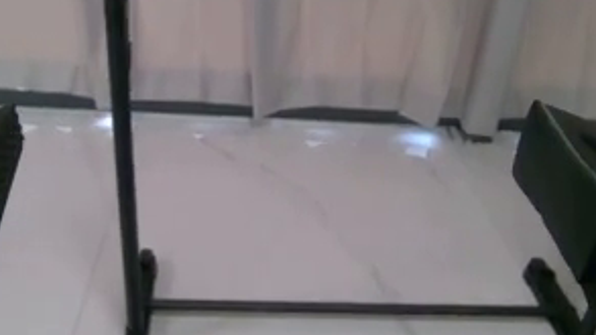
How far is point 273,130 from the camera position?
1.682 m

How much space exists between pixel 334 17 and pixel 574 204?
1490 millimetres

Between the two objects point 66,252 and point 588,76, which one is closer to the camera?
point 66,252

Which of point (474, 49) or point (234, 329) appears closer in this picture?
point (234, 329)

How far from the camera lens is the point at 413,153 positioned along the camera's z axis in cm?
165.0

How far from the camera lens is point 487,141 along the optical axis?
1735 mm

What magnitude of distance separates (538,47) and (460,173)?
0.401 m

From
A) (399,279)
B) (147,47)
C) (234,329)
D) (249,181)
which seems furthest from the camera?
(147,47)

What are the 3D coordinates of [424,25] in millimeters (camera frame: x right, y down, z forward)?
(306, -350, 1644)

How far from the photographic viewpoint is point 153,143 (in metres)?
1.574

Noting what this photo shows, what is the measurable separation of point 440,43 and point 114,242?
3.011 ft

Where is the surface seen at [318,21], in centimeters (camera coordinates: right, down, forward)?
(4.9, -36.4, 163.5)

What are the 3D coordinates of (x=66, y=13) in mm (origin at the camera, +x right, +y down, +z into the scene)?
(-570, -381, 1549)

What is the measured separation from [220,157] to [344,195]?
12.05 inches

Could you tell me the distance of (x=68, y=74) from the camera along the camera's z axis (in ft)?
5.356

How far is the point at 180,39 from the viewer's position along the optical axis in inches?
64.19

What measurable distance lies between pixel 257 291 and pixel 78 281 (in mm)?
318

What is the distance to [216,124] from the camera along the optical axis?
1.672m

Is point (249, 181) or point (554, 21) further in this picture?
point (554, 21)

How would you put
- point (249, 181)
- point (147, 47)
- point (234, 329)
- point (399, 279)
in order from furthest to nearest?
1. point (147, 47)
2. point (249, 181)
3. point (399, 279)
4. point (234, 329)

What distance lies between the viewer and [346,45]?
1673 mm

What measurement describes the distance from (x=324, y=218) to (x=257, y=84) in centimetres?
43.2

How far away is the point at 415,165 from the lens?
1.603m
